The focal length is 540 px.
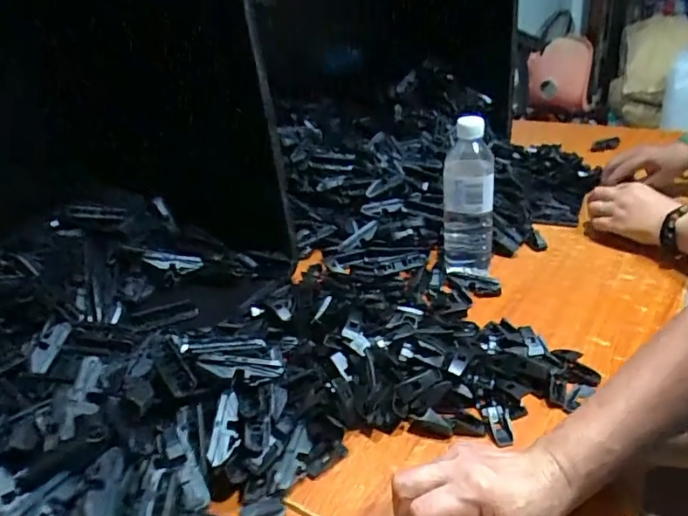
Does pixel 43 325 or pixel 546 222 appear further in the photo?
pixel 546 222

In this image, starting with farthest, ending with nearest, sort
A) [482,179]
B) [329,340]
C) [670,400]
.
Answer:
[482,179] > [329,340] > [670,400]

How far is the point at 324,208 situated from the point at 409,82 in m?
0.661

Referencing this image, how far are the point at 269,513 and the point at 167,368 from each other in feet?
0.502

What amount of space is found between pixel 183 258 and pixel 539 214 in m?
0.560

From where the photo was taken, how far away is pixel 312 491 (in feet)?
1.478

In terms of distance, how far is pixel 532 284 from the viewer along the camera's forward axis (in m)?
0.708

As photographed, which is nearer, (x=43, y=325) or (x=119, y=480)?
(x=119, y=480)

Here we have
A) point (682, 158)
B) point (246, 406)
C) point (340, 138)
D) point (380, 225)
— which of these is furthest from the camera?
point (340, 138)

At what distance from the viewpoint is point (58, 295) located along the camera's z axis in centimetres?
65.6

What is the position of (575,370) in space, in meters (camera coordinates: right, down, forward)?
(0.235, 0.114, 0.539)

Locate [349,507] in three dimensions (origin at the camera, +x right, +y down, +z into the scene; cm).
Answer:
(0.5, 19.9, 43.4)

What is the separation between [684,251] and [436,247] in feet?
1.098

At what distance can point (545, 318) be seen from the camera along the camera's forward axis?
0.646 metres

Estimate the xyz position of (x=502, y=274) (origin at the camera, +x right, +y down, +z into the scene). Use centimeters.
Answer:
(21.5, 2.2, 72.4)

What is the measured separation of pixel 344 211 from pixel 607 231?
1.301 feet

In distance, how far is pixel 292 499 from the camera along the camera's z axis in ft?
1.461

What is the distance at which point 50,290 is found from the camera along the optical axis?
65.8 centimetres

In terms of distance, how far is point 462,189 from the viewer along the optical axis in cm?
67.3

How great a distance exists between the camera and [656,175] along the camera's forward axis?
92.7cm

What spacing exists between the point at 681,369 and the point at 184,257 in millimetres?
579

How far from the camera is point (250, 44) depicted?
2.178 feet

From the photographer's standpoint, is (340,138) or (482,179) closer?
(482,179)
